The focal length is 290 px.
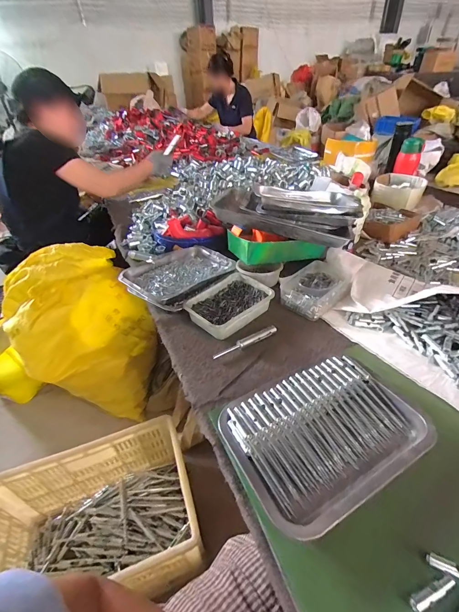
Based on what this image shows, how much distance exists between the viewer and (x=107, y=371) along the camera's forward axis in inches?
42.90

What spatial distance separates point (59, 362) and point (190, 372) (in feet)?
2.40

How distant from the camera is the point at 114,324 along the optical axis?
3.748 feet

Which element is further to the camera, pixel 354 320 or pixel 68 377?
pixel 68 377

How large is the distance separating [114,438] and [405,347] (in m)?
0.74

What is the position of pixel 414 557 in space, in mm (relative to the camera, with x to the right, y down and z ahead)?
(195, 265, 309)

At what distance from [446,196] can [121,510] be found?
1.55m

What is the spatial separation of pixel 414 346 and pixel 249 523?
42.0 cm

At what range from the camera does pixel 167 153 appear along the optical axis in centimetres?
142.6

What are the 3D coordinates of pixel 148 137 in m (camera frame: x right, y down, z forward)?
(-0.633, -1.321, 2.300)

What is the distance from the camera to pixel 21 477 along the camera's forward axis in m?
0.75

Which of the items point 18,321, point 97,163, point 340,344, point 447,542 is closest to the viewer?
point 447,542

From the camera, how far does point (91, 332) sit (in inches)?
42.16

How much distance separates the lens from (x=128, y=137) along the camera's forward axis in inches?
94.94

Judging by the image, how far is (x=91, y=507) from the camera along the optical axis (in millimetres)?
859

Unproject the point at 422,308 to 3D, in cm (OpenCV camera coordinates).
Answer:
(41.0, 0.4, 62.3)

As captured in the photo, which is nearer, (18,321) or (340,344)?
(340,344)

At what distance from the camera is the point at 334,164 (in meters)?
1.21

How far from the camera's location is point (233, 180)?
1.11 m

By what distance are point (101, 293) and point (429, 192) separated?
128.3cm

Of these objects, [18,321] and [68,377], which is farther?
[68,377]

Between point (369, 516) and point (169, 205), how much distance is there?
0.99 m

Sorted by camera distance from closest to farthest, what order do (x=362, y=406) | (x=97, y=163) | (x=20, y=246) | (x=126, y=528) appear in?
(x=362, y=406) → (x=126, y=528) → (x=20, y=246) → (x=97, y=163)
